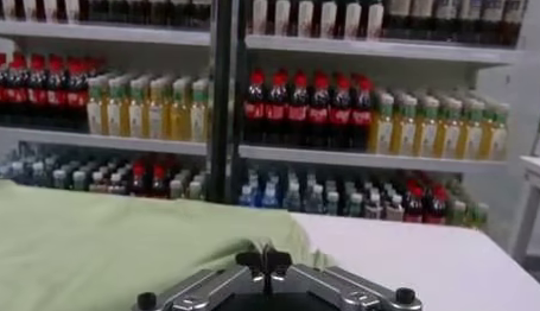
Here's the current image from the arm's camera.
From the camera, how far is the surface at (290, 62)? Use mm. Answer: Approximately 1554 mm.
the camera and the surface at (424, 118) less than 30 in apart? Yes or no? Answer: no
